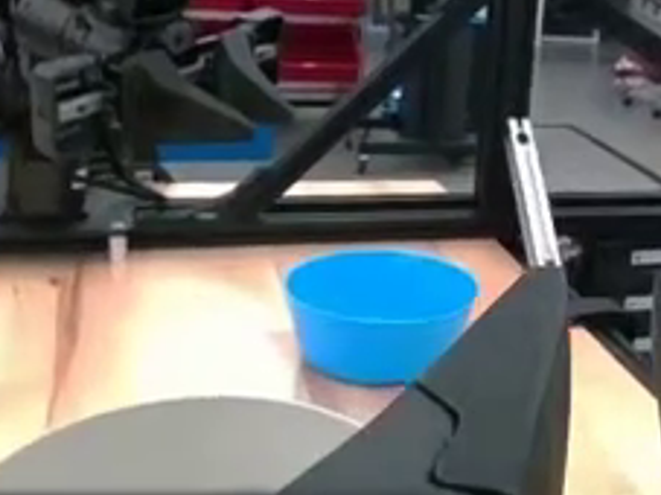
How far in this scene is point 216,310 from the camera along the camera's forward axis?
683 millimetres

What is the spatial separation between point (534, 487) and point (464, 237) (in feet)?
2.574

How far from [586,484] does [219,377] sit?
0.226m

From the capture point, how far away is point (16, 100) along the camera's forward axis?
0.714 metres

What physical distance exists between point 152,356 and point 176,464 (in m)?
0.189

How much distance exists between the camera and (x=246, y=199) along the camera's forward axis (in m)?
0.814

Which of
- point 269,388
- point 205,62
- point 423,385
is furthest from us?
point 205,62

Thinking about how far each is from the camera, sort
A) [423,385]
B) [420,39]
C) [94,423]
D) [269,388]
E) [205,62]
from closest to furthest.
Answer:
[423,385] < [94,423] < [269,388] < [205,62] < [420,39]

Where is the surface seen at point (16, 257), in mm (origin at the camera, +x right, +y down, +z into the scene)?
(-228, 5, 770)

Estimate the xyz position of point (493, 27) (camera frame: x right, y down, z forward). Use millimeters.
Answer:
(138, -187, 784)

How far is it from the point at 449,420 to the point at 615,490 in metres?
0.444

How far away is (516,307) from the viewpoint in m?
0.093

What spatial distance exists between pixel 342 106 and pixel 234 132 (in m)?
0.248

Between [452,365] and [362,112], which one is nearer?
[452,365]

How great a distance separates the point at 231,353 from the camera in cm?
62.0

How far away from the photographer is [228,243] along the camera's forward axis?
2.662 ft

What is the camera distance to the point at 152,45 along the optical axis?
611 mm

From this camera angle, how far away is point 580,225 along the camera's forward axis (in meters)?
0.858

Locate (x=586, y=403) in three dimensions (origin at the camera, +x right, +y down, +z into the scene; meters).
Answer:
(0.154, 0.095, 0.561)

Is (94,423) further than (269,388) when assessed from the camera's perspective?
No

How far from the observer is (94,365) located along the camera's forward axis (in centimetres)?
60.7

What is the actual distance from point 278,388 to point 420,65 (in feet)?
1.130

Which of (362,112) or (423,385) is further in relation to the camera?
(362,112)
